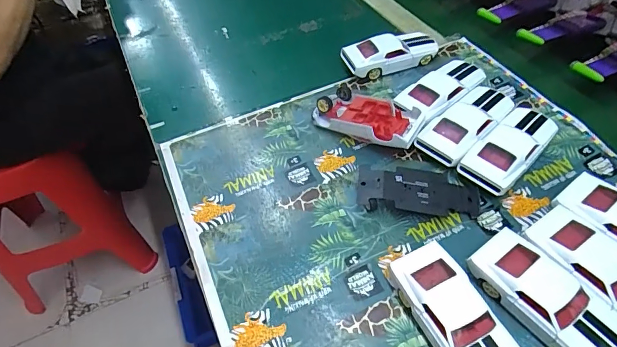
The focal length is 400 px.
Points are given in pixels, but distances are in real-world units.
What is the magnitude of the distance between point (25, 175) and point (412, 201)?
0.871 metres

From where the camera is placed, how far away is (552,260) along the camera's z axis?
325mm

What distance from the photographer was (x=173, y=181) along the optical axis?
46.7 centimetres

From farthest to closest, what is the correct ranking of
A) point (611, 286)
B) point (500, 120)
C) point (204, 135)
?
point (204, 135)
point (500, 120)
point (611, 286)

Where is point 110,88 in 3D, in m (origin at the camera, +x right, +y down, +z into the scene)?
(-0.449, -0.193, 0.899)

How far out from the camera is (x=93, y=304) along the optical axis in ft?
3.745

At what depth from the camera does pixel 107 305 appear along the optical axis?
1.137 metres

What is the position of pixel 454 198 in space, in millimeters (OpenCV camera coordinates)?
(146, 25, 397)

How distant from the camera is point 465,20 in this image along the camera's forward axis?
2.213 feet

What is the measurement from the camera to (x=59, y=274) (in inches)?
46.07

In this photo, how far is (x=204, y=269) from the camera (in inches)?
15.10

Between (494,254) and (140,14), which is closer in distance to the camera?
(494,254)

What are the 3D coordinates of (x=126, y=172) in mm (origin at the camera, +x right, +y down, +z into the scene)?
(-463, -2, 1010)

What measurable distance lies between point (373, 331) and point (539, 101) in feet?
1.159

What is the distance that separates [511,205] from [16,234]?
142.1 centimetres

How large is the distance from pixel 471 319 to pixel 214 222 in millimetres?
256

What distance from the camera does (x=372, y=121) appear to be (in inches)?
17.75

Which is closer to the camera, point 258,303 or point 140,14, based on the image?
point 258,303

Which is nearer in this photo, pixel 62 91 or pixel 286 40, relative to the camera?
pixel 286 40

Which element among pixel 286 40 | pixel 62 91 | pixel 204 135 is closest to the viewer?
pixel 204 135

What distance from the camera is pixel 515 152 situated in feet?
1.320

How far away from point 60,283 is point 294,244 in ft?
3.555

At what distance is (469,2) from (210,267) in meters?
0.617
